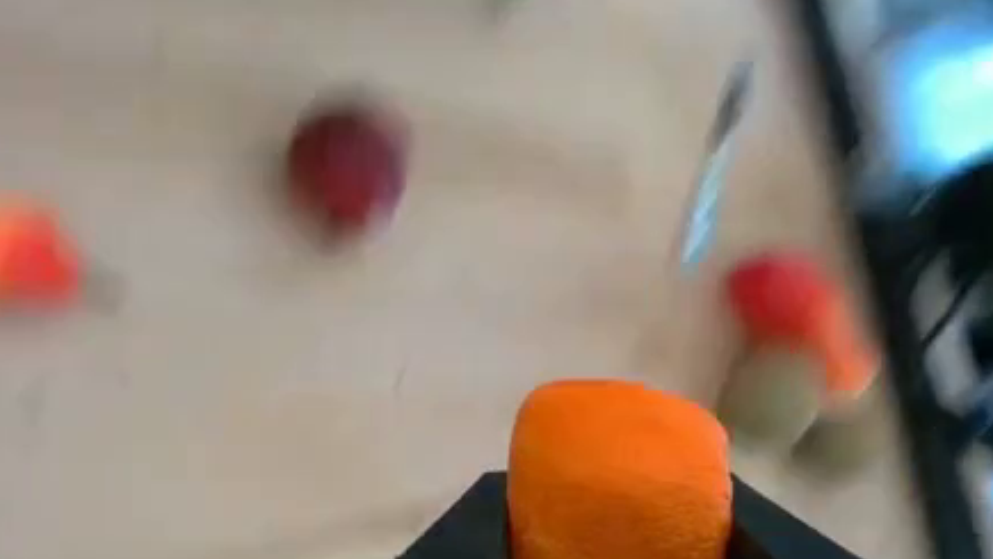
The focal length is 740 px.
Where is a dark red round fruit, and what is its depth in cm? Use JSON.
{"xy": [348, 149], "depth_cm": 28.0}
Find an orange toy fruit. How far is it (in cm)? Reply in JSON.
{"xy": [617, 450], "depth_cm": 8.9}
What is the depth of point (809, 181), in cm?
62.0
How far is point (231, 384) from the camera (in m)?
0.277
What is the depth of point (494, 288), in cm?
37.0
